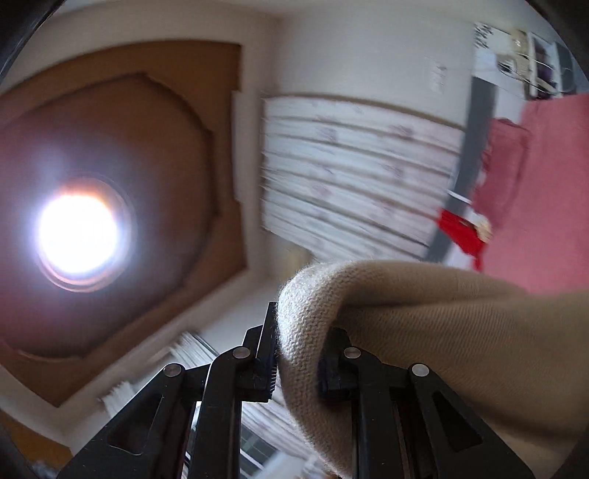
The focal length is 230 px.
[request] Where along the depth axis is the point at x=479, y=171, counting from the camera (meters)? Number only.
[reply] 1.261
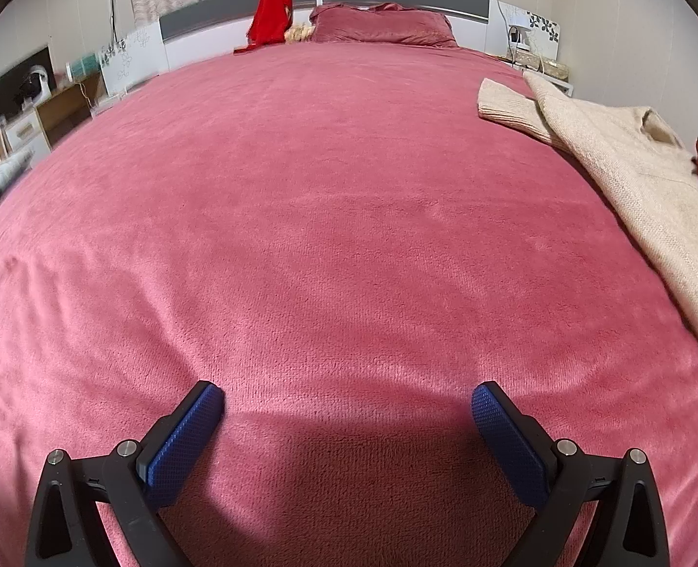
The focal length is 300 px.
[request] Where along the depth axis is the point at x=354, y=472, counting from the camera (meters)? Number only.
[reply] 0.084
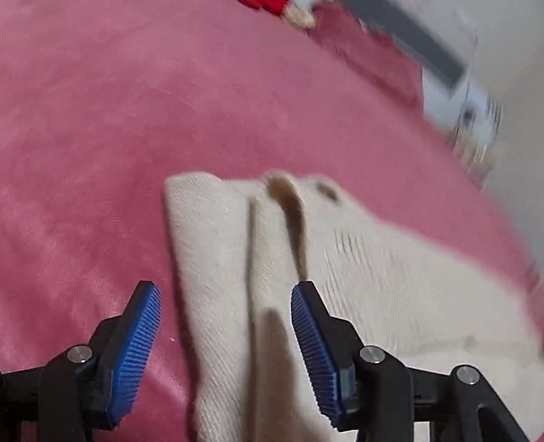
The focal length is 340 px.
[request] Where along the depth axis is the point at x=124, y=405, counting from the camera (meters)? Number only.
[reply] 0.071
